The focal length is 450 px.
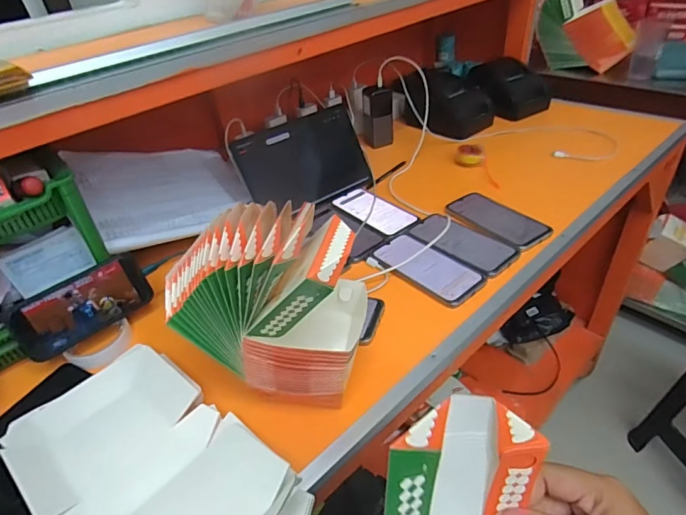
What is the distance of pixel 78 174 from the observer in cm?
71.6

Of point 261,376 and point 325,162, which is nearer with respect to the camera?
point 261,376

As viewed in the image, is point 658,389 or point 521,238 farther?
point 658,389

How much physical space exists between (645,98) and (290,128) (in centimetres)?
105.6

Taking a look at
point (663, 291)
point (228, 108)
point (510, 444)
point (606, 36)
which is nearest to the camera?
point (510, 444)

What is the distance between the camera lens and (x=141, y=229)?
2.348 feet

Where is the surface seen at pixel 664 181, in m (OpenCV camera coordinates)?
(0.721, -0.171, 1.008)

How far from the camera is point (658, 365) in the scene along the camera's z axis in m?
1.475

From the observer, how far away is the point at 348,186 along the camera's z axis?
87.8 centimetres

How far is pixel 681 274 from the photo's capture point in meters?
1.381

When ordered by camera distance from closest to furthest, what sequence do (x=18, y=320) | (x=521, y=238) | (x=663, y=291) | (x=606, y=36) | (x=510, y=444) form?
(x=510, y=444) < (x=18, y=320) < (x=521, y=238) < (x=606, y=36) < (x=663, y=291)

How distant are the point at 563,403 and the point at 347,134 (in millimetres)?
1182

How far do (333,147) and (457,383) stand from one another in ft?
2.117

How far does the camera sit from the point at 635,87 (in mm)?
1259

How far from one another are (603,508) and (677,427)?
1.091 meters

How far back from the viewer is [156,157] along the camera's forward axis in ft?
2.707

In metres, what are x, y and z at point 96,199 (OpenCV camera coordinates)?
(-0.387, -0.091, 0.707)

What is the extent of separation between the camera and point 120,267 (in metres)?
0.620

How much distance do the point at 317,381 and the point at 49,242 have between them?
1.448 ft

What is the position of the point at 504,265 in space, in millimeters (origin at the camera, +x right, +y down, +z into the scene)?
(235, 12, 657)

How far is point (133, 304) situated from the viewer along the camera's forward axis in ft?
2.086

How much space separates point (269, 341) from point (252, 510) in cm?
14.8

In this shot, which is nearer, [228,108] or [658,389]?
[228,108]
